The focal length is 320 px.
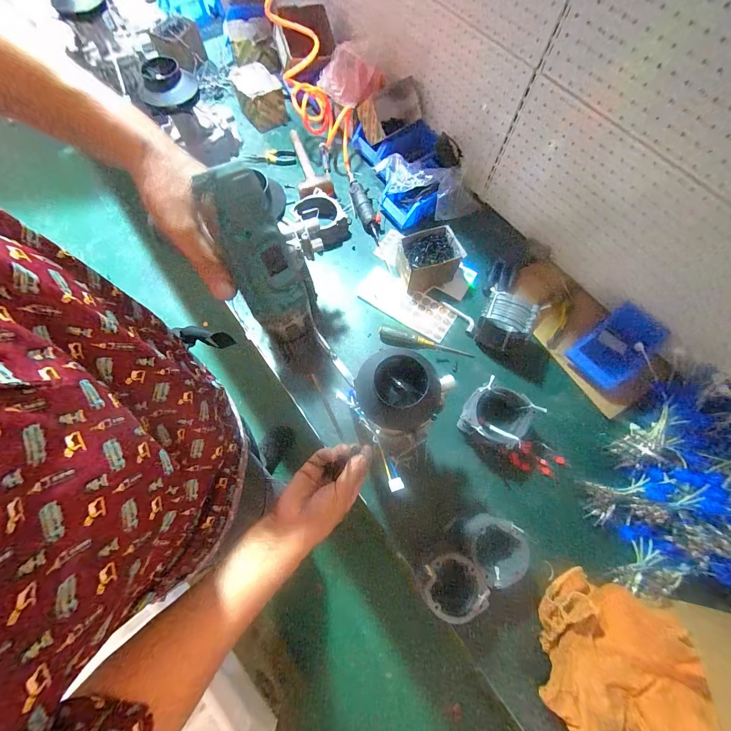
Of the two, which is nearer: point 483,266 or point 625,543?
point 625,543

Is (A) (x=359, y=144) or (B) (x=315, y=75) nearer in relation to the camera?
(B) (x=315, y=75)

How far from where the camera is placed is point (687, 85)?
0.490m

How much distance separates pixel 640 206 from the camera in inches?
24.64

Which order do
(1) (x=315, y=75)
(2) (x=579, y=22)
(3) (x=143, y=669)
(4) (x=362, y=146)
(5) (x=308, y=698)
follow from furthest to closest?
(5) (x=308, y=698) → (4) (x=362, y=146) → (1) (x=315, y=75) → (2) (x=579, y=22) → (3) (x=143, y=669)

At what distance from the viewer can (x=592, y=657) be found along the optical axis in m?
0.529

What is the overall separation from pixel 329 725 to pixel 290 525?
134.2 cm

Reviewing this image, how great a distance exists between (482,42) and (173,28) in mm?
1024

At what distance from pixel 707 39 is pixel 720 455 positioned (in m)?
0.695

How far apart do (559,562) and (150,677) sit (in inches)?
26.10

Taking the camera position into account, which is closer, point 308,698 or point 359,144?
point 359,144

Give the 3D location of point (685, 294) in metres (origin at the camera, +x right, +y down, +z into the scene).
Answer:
(0.635, -0.142, 0.626)

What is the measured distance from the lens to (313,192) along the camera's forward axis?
2.805ft

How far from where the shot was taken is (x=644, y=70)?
0.519 m

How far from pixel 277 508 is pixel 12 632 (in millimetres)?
259

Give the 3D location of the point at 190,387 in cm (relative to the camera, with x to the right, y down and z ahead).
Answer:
(-16.8, 2.1, 30.3)

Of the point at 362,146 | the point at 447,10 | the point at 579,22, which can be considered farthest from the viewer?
the point at 362,146

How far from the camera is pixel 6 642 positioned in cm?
14.0

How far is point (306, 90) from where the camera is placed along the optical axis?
87.8 cm

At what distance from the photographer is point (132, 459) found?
0.219 meters

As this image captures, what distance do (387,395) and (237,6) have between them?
59.64 inches

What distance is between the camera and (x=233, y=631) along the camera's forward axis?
311mm

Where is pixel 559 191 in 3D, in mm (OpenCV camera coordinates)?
(458, -410, 745)
